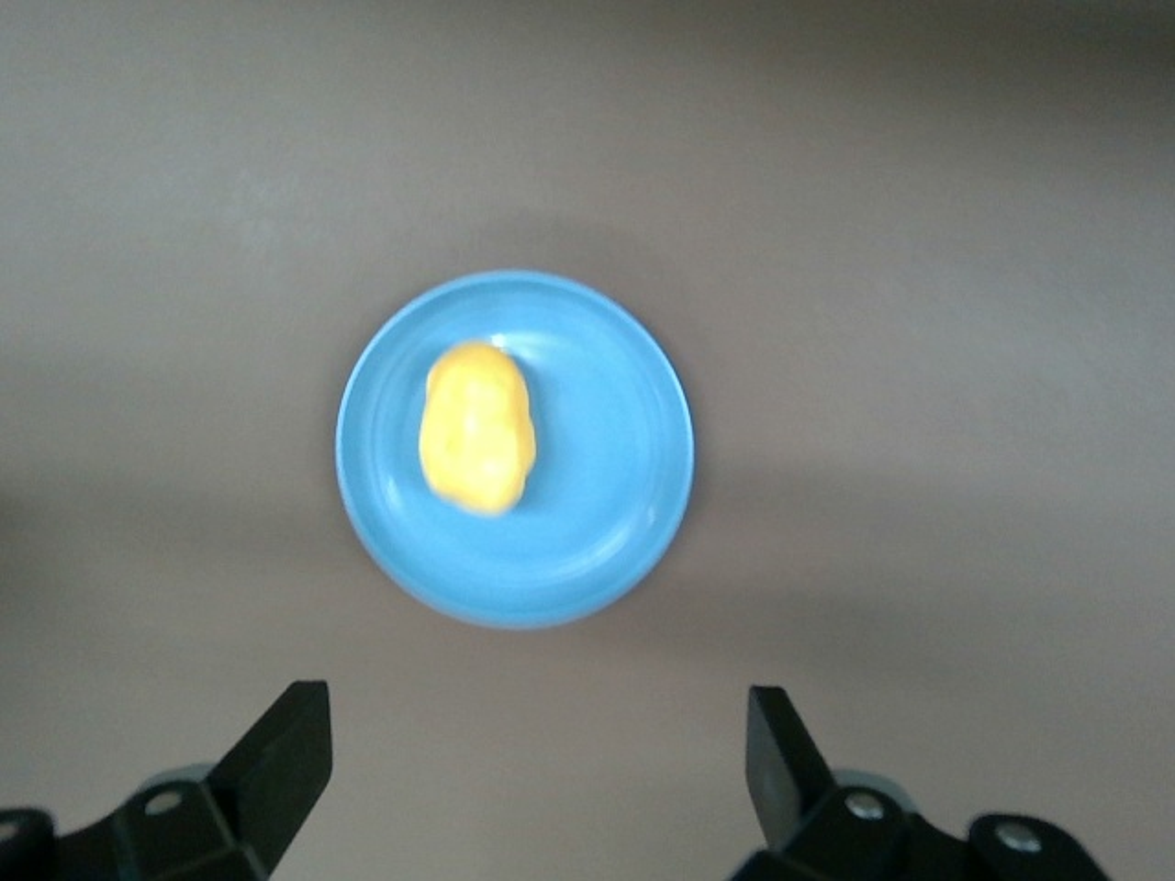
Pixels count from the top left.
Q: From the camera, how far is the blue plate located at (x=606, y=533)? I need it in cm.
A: 41.7 centimetres
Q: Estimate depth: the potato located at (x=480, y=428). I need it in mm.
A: 365 millimetres
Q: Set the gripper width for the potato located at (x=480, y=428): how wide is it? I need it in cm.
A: 5.9 centimetres
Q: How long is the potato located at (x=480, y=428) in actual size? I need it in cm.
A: 9.1 centimetres
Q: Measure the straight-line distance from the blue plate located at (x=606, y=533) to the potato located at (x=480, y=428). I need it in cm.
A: 10.3 centimetres
